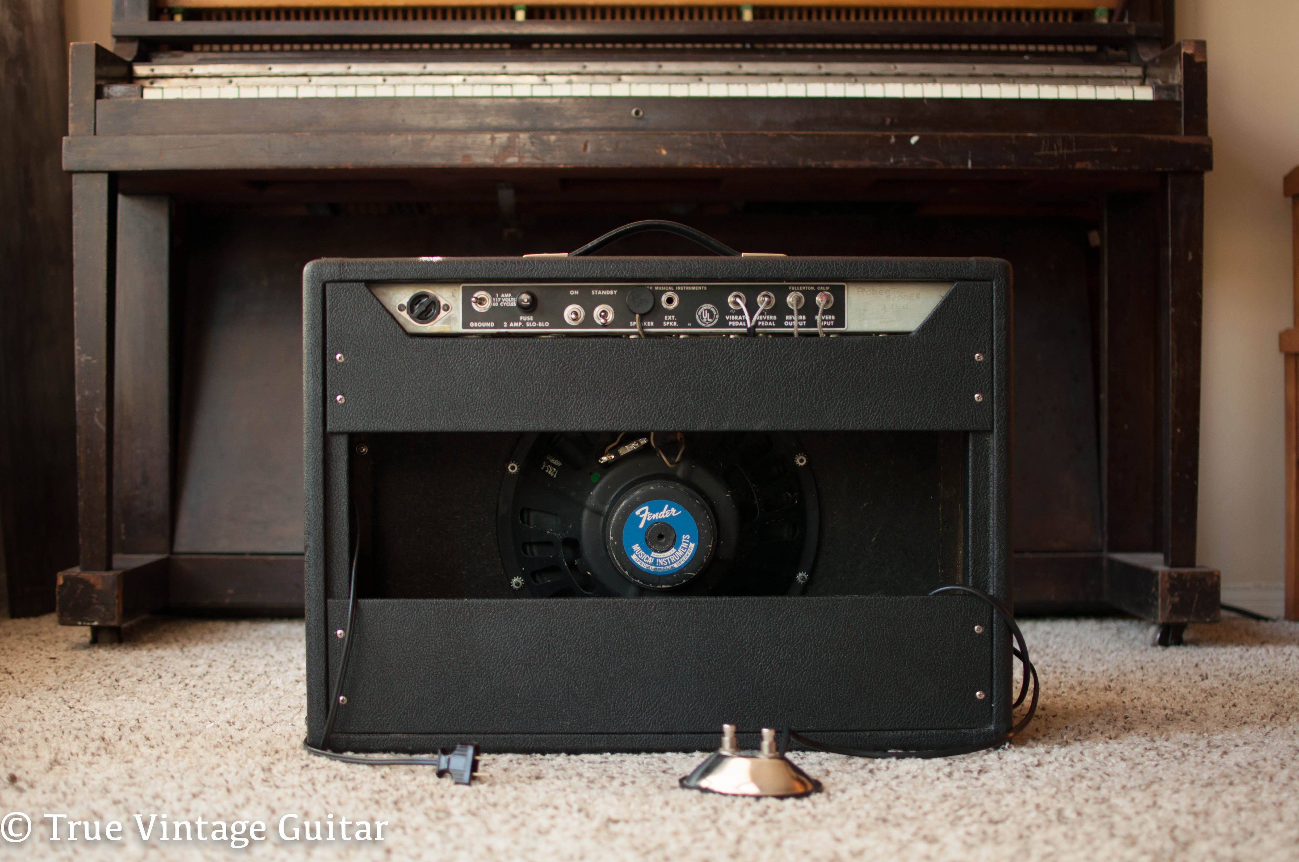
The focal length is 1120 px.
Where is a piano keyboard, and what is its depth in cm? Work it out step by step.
Location: (650, 84)
Opposite edges: (135, 77), (1148, 84)
Apparent size = √((1148 − 135)² + (84 − 77)²) = 1013 px
Physical size ≈ 128.7 cm
Distance from the camera = focal length × physical size ÷ apparent size = 1120 × 128.7 ÷ 1013 = 142.3 cm
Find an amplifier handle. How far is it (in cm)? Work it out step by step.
Location: (656, 227)
Opposite edges: (569, 252), (739, 253)
Apparent size = √((739 − 569)² + (253 − 252)²) = 170 px
Physical size ≈ 15.8 cm
Distance from the camera = focal length × physical size ÷ apparent size = 1120 × 15.8 ÷ 170 = 104.1 cm
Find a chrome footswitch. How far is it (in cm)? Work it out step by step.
Location: (750, 770)
Opposite edges: (681, 779), (820, 782)
Apparent size = √((820 − 681)² + (782 − 779)²) = 139 px
Physical size ≈ 11.4 cm
Distance from the camera = focal length × physical size ÷ apparent size = 1120 × 11.4 ÷ 139 = 91.9 cm
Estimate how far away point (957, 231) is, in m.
1.689
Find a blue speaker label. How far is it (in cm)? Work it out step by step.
Location: (647, 523)
Opposite edges: (622, 543), (698, 531)
Apparent size = √((698 − 622)² + (543 − 531)²) = 77 px
Physical size ≈ 7.1 cm
Distance from the camera = focal length × physical size ÷ apparent size = 1120 × 7.1 ÷ 77 = 103.3 cm
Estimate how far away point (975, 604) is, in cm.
99.0
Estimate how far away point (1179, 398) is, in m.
1.409
